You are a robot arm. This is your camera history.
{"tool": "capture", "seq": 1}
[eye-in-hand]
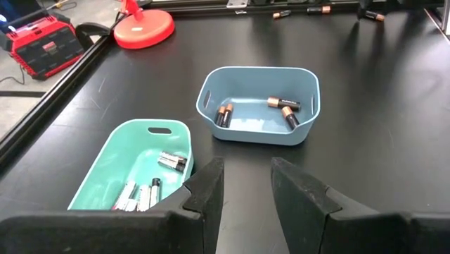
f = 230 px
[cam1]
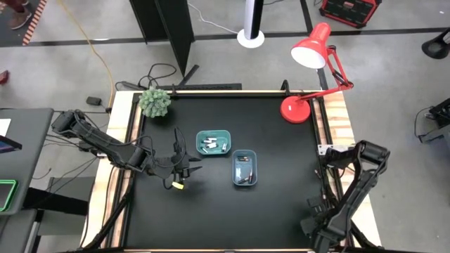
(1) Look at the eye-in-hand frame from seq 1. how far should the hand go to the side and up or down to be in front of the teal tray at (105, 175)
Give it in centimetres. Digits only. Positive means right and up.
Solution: (-15.9, -9.3)
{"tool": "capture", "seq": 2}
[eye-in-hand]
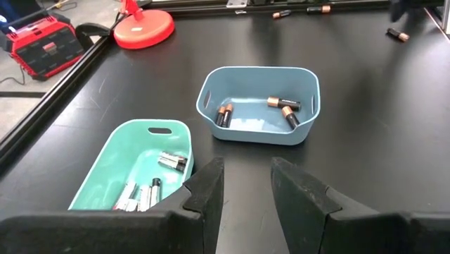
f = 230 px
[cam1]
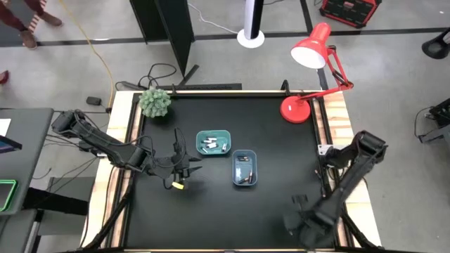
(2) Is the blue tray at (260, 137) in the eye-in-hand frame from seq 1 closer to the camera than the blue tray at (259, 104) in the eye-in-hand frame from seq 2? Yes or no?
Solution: yes
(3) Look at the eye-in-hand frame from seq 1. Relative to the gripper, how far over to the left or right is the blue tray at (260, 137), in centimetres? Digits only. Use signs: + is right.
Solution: 3.4
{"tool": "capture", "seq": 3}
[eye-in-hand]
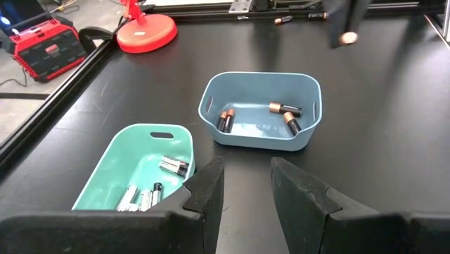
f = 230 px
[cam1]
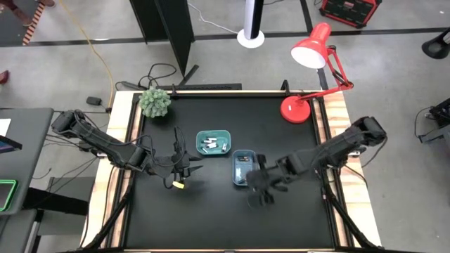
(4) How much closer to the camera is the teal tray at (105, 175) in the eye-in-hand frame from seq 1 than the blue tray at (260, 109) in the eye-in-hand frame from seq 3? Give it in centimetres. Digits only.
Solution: 8.7
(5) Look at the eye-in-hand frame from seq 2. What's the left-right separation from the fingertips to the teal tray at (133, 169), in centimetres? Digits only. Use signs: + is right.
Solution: -13.9
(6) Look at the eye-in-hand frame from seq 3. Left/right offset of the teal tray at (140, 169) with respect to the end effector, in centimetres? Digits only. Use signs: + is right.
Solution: -13.1
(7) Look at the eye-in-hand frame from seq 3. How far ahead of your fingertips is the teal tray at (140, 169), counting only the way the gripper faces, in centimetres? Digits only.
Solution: 18.4
